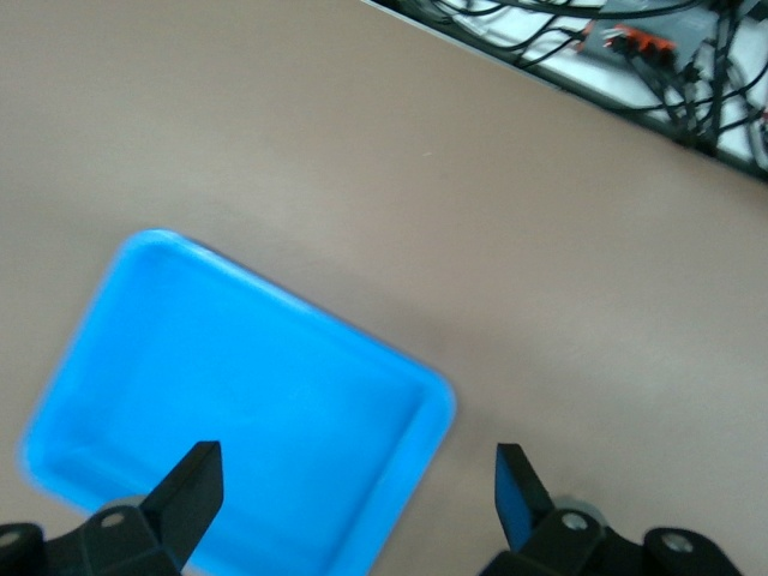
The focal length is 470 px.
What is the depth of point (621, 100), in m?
0.43
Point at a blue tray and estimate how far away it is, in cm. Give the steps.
Location: (190, 351)
Edges: (73, 340), (399, 513)
Size in pixels = √((399 − 73)² + (513 − 340)²) = 369 px
Physical size ≈ 33.6 cm
Distance = focal length × physical size / size in pixels = 470 × 33.6 / 369 = 42.8 cm
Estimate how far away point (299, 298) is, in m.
0.44
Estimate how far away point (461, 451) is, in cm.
45.3
